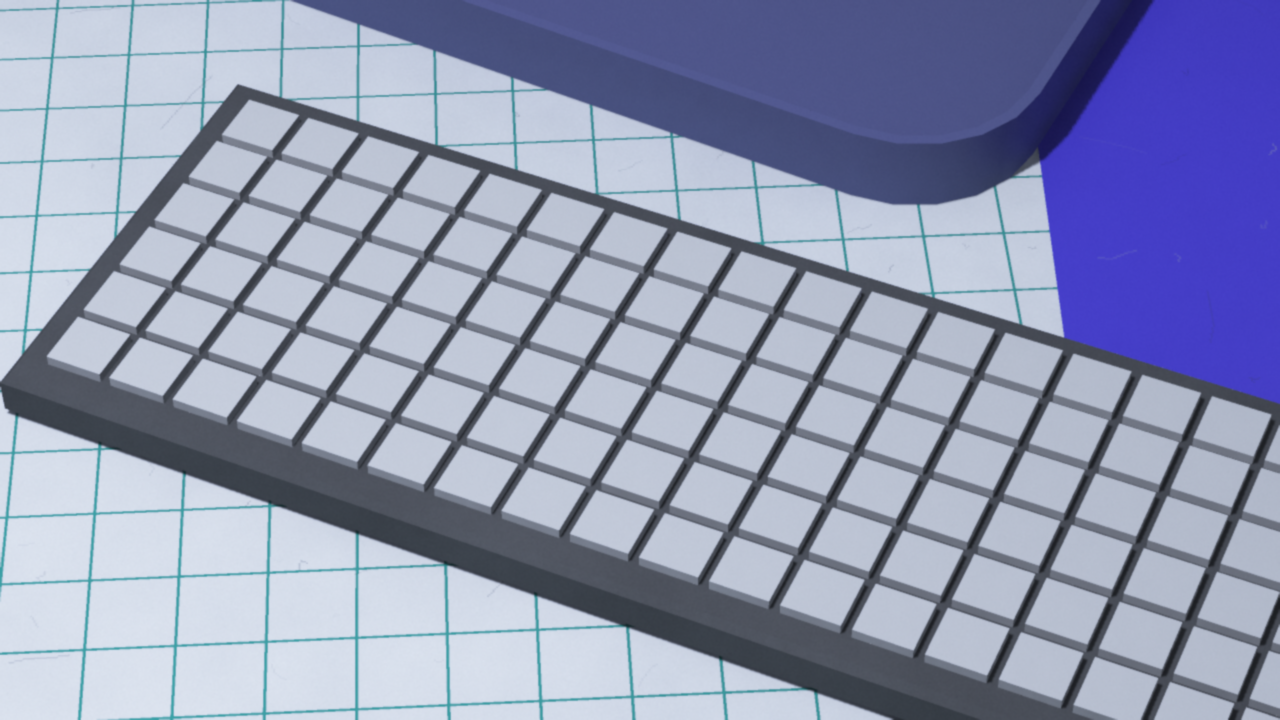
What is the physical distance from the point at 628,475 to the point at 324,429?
0.080 metres

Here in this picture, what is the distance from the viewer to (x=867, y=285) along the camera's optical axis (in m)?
0.903

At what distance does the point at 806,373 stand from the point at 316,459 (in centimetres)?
13.0

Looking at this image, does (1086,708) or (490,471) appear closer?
(1086,708)

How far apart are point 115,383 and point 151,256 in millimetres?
46

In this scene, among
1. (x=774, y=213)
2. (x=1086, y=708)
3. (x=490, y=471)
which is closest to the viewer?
(x=1086, y=708)

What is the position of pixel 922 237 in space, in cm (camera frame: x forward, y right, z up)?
(93.6, 7.9, 3.4)

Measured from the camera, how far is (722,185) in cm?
95.1

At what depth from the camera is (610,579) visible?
83.1 cm

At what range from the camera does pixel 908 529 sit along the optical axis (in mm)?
842

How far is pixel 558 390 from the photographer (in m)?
0.872

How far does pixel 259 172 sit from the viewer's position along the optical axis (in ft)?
3.060

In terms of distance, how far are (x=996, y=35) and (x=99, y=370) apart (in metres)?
0.290

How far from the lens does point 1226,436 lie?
86.0 cm

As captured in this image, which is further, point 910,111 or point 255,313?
point 910,111

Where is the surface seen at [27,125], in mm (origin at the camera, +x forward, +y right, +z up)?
(969, -178, 68)

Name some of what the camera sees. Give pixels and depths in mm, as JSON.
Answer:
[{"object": "keyboard", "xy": [680, 428], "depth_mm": 863}]

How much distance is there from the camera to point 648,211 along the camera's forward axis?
3.029 ft
